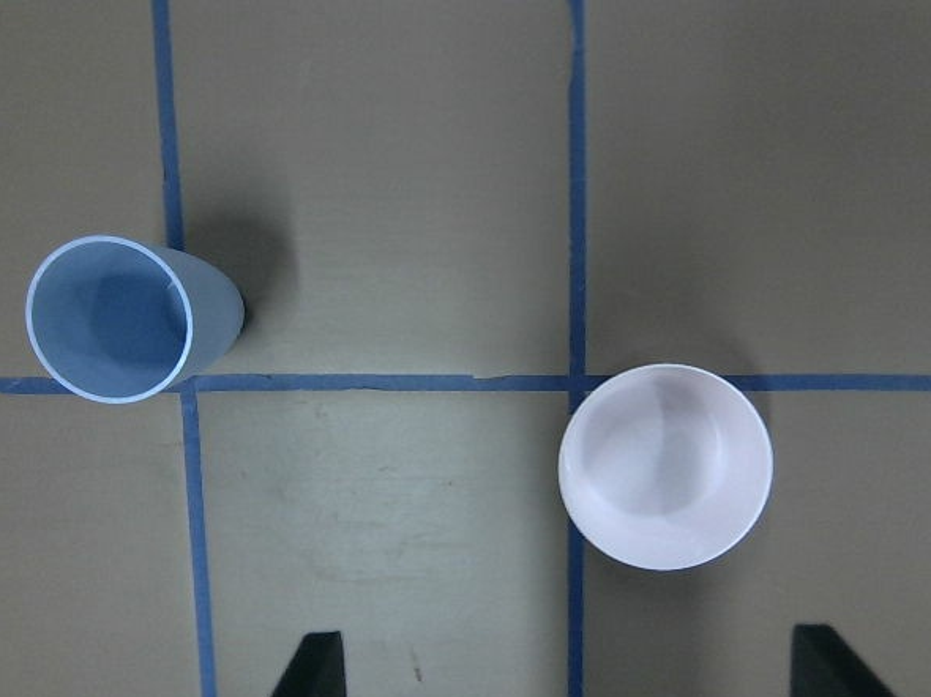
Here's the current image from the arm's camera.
To aim the arm at the cup at (x=128, y=316), jog it 20.1 centimetres to the left and 6.8 centimetres up.
Depth-wise, along the approach, the cup at (x=128, y=316) lies in front of the fingers by 21.2 centimetres.
